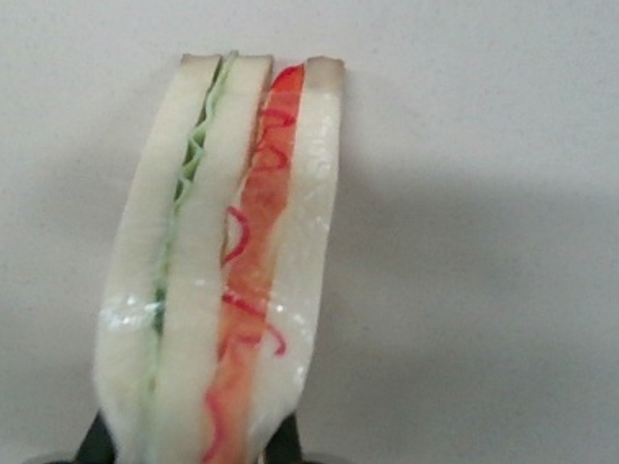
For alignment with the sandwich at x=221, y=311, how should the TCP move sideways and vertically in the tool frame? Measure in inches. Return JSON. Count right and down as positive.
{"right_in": 0.2, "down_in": -1.5}
